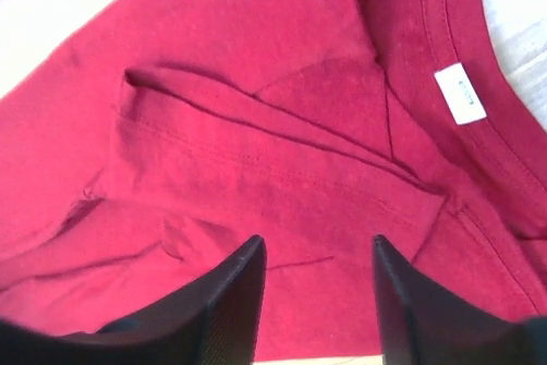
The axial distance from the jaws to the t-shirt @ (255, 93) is 10.7 cm.
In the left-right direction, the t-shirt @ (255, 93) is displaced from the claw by 3.6 cm left.
